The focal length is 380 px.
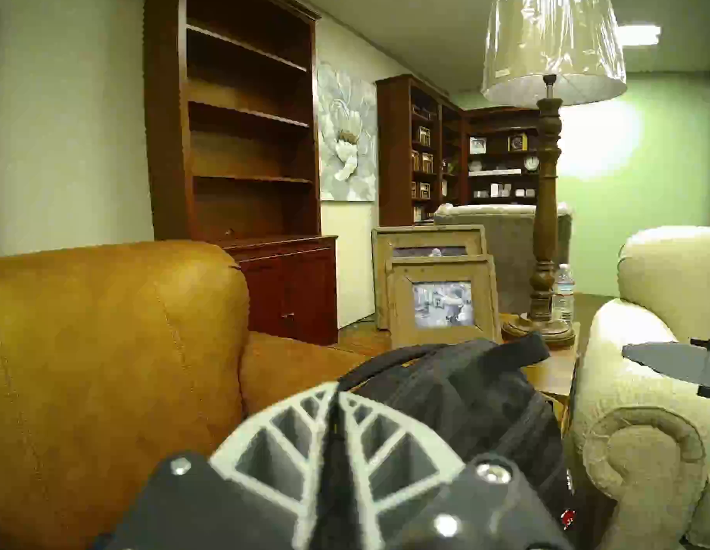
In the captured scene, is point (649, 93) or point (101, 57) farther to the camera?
point (649, 93)

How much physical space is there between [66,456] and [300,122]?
200.1 centimetres

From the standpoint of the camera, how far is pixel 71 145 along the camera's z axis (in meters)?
1.38

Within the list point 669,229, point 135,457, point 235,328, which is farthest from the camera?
point 669,229

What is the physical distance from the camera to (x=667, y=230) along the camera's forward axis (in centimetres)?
115.0

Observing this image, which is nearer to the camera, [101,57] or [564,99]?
[564,99]

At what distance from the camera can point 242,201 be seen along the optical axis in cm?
213.2

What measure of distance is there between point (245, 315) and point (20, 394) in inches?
19.95

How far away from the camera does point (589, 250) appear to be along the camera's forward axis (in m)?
4.11

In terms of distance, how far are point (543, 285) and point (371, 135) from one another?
8.268 feet

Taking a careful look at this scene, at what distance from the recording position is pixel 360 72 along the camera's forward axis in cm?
302.2

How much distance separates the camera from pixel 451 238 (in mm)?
1236

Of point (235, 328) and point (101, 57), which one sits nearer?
point (235, 328)

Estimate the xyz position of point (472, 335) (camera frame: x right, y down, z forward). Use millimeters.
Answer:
(308, 156, 979)

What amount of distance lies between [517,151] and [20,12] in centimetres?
436.4

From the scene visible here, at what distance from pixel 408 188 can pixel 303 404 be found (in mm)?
3319

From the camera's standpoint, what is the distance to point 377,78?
3254 mm

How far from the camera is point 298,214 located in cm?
233.4

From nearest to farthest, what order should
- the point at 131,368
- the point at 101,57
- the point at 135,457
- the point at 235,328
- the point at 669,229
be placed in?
1. the point at 135,457
2. the point at 131,368
3. the point at 235,328
4. the point at 669,229
5. the point at 101,57

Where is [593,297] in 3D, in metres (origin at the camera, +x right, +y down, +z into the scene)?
(2.687, 0.233, 4.107)

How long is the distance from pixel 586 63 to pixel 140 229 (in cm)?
176.9

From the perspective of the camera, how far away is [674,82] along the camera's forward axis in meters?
3.37

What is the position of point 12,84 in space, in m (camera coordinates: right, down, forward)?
(-1.288, -0.740, 1.149)
